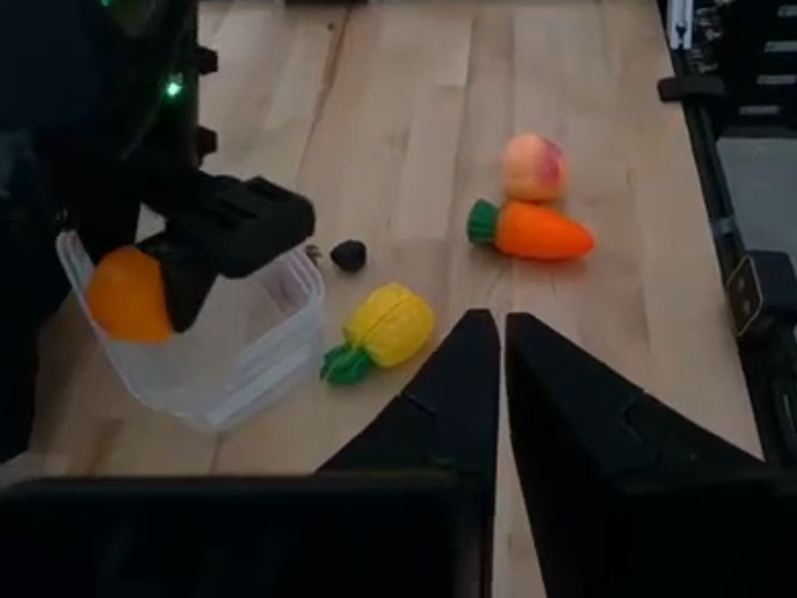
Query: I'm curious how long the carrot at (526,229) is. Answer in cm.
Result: 9.2 centimetres.
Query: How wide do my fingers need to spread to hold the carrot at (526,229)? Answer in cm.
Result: 3.9 centimetres.
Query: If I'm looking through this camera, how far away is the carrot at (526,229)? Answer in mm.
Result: 481 millimetres.
